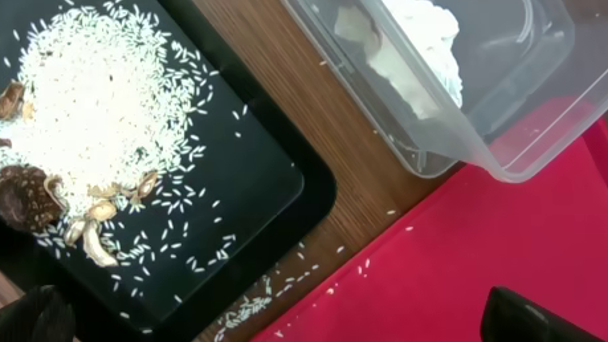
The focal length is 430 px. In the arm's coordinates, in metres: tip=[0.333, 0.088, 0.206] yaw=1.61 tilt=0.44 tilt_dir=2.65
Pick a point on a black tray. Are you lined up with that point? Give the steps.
Black tray: at (260, 171)
Going straight down, the gripper lands at: (204, 181)
Offset right in the image ≈ 0.040 m
Offset up in the image ≈ 0.006 m
Image right, in the arm's axes = (cos(yaw), sin(yaw)) = (cos(1.61), sin(1.61)) = (-0.039, 0.999)
Image up, in the arm's axes = (-sin(yaw), cos(yaw)) = (-0.999, -0.039)
Move = offset right × image right + offset up × image up = 0.040 × (-0.039, 0.999) + 0.006 × (-0.999, -0.039) = (-0.008, 0.040) m
Goal = tip + move = (0.333, 0.088) + (-0.008, 0.040) = (0.325, 0.128) m
Length of the move = √((-0.008)² + 0.040²) = 0.041 m
Lined up (within 0.02 m)? 0.041 ≥ 0.02, so no
